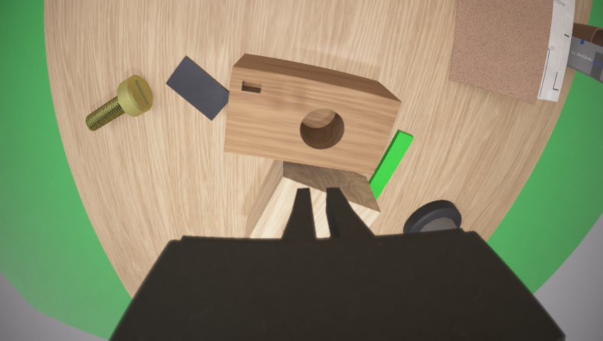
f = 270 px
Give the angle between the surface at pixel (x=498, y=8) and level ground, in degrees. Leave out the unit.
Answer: 37
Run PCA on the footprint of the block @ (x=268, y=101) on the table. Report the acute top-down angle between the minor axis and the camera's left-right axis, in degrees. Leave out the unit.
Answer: 73
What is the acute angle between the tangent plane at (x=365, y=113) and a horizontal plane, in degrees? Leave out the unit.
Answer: 0
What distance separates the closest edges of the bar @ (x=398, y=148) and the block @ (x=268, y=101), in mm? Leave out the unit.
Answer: 36
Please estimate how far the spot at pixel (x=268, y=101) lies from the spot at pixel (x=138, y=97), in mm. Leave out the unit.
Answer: 126
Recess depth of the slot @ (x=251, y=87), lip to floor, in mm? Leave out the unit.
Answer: 14
